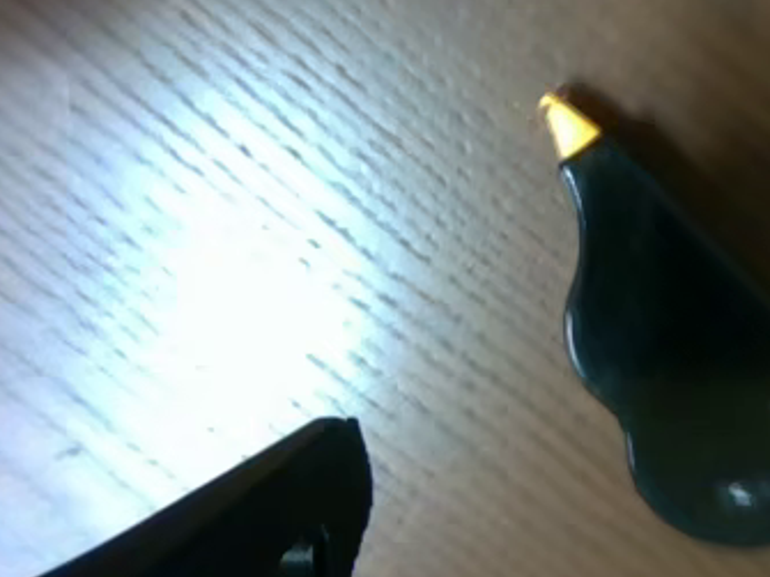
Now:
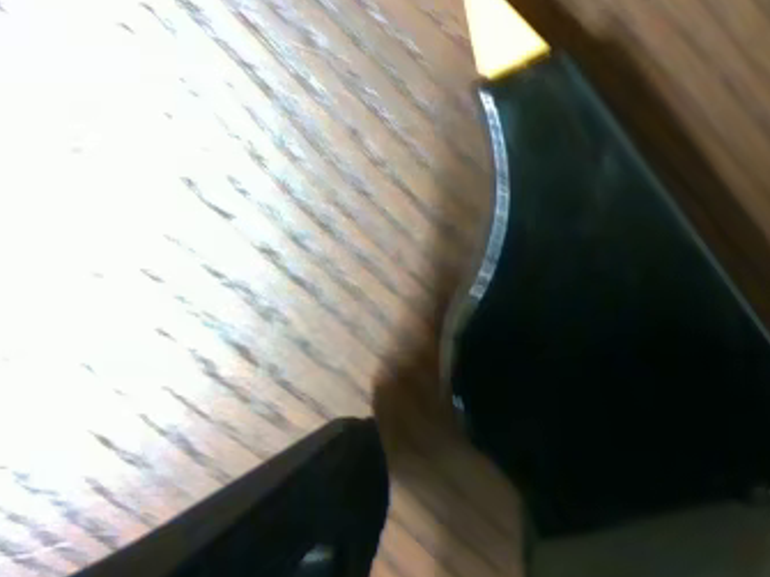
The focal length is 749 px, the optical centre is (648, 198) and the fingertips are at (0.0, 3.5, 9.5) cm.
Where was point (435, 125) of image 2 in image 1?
[543, 190]
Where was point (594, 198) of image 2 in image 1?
[639, 228]
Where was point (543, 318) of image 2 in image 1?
[615, 309]
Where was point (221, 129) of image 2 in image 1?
[420, 208]
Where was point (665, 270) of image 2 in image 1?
[693, 271]
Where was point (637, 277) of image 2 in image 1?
[675, 277]
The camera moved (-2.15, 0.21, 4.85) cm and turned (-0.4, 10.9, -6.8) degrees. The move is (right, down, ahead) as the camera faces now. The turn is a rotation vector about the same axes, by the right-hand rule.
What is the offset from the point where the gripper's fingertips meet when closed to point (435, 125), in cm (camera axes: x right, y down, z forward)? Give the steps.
Match in image 1: (543, 190)
Lens distortion: small
Without the rotation = (543, 190) rotated by (0.4, -10.9, 6.8) degrees = (394, 163)
Shift in x = 394 - 435 = -41 px
Pixels from centre = 394 - 648 = -254 px
Depth = (focal length · move right - pixels from centre · move ahead) / shift = (749 · (-2.15) - (-254) · 4.85) / (-41) = (-1610.35 - (-1231.9)) / (-41) = -378.45 / (-41) = 9.2 cm
Right of the camera = (x - centre x) · depth / focal length = (435 - 648) · 9.2 / 749 = -2.6 cm
Down from the camera = (y - centre y) · depth / focal length = (125 - 198) · 9.2 / 749 = -0.9 cm
From the fingertips = (right, down, depth) - fingertips = (-2.6, -0.9, 9.2) - (0.0, 3.5, 9.5) = (-2.6, -4.4, -0.3) cm
Between the fingers? no
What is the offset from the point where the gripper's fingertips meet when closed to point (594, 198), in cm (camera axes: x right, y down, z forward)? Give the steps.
Match in image 1: (639, 228)
Lens distortion: small
Without the rotation = (639, 228) rotated by (0.4, -10.9, 6.8) degrees = (491, 213)
Shift in x = 491 - 594 = -103 px
Pixels from centre = 491 - 648 = -157 px
Depth = (focal length · move right - pixels from centre · move ahead) / shift = (749 · (-2.15) - (-157) · 4.85) / (-103) = (-1610.35 - (-761.45)) / (-103) = -848.9 / (-103) = 8.2 cm
Right of the camera = (x - centre x) · depth / focal length = (594 - 648) · 8.2 / 749 = -0.6 cm
Down from the camera = (y - centre y) · depth / focal length = (198 - 198) · 8.2 / 749 = 0.0 cm
From the fingertips = (right, down, depth) - fingertips = (-0.6, 0.0, 8.2) - (0.0, 3.5, 9.5) = (-0.6, -3.5, -1.3) cm
Between the fingers? no
